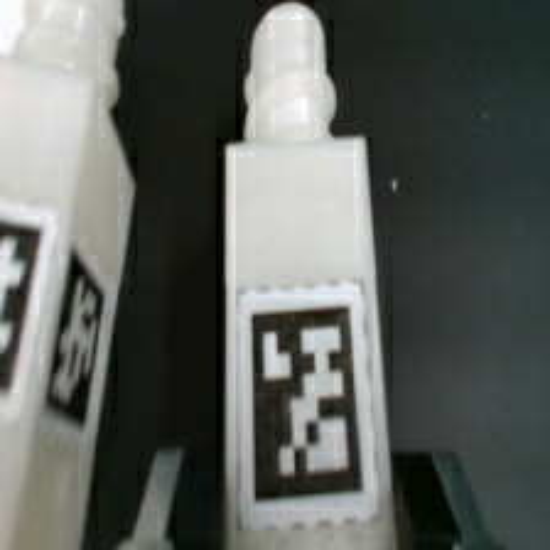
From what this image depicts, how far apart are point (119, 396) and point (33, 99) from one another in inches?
1.77

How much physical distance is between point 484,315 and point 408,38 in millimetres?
57

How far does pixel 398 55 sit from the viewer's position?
0.131 m

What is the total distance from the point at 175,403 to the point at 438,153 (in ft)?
0.299

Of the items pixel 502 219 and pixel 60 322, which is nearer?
pixel 60 322

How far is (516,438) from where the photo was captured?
0.108 m

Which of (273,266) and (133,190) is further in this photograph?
(133,190)

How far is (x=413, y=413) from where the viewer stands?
10.7 centimetres

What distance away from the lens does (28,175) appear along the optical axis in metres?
0.082

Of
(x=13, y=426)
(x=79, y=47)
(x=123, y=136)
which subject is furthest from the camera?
(x=123, y=136)

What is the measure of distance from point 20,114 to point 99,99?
1.6cm

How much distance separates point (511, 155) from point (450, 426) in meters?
0.056

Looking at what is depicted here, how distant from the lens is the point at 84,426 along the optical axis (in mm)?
94

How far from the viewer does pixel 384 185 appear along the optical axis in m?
0.121

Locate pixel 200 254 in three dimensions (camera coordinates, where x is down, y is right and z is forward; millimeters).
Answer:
(-3, -23, 112)

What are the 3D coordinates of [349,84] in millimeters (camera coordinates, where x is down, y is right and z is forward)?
(-34, 23, 127)

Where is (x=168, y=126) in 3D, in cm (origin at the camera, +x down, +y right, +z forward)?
(-2.5, -3.4, 12.0)

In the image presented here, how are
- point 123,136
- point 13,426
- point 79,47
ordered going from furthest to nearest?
point 123,136 → point 79,47 → point 13,426

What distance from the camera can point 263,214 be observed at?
75mm

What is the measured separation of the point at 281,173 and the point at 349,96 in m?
0.059

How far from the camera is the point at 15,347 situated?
7.5 cm

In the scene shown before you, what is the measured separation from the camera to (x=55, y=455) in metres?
0.082

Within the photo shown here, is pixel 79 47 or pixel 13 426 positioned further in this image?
pixel 79 47
